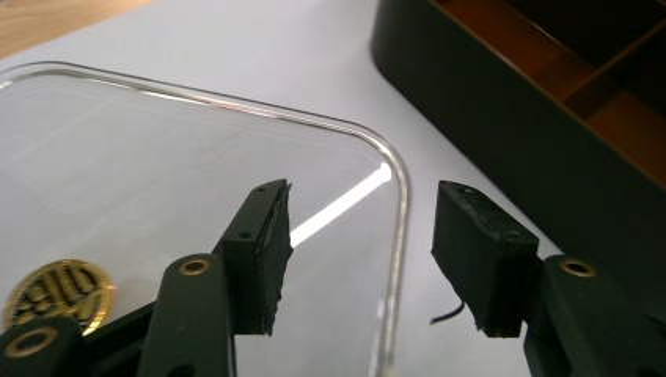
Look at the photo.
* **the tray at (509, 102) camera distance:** 154 mm
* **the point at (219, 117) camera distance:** 198 mm
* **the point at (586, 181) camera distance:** 141 mm
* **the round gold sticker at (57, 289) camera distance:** 124 mm
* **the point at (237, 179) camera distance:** 181 mm
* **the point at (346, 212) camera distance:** 177 mm
